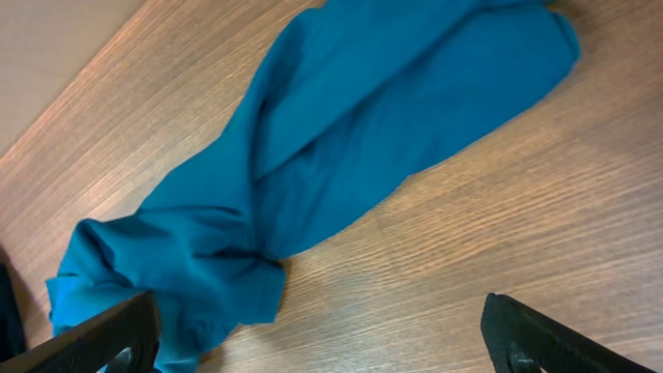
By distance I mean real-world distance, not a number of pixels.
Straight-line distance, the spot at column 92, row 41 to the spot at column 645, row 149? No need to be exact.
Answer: Around 54 cm.
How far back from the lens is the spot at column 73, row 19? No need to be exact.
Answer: Around 36 cm.
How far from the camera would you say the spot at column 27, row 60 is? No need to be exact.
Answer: Around 38 cm.
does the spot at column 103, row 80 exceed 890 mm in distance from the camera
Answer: No.
